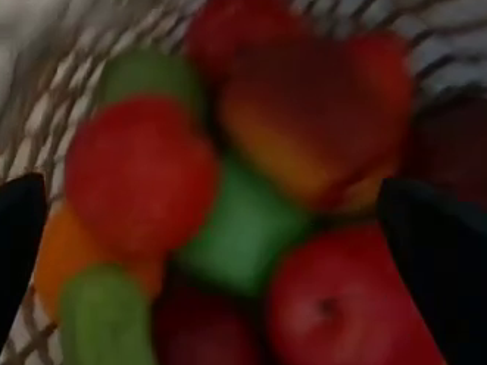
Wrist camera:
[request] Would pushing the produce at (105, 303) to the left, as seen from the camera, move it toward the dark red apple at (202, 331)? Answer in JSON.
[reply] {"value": "no"}
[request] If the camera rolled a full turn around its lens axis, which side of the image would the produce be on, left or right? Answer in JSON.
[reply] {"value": "left"}
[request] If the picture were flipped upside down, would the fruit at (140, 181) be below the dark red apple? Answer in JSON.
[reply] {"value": "yes"}
